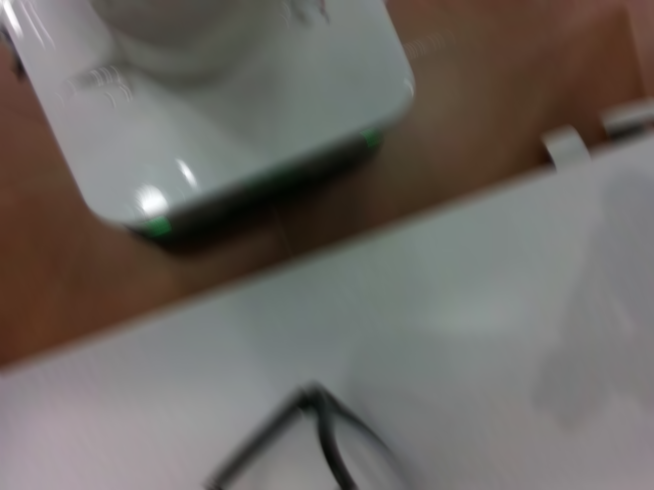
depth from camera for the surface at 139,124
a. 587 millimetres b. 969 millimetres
a
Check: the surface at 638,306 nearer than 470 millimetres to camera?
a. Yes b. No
a
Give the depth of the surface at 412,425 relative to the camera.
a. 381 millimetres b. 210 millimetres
b
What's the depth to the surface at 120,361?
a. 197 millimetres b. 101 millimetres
a
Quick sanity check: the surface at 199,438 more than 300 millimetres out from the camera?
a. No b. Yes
a
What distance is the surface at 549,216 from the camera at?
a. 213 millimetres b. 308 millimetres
a
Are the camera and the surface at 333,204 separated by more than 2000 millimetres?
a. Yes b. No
b
